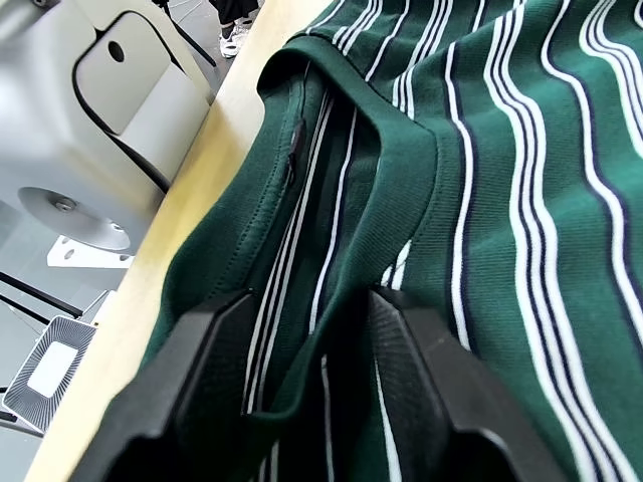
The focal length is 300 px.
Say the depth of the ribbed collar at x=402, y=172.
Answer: The camera is 10.0 centimetres from the ribbed collar at x=402, y=172.
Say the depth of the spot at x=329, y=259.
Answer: The camera is 11.7 centimetres from the spot at x=329, y=259.
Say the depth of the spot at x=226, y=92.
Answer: The camera is 17.8 centimetres from the spot at x=226, y=92.
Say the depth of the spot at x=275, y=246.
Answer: The camera is 12.1 centimetres from the spot at x=275, y=246.
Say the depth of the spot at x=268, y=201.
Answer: The camera is 12.1 centimetres from the spot at x=268, y=201.
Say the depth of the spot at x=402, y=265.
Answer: The camera is 9.3 centimetres from the spot at x=402, y=265.
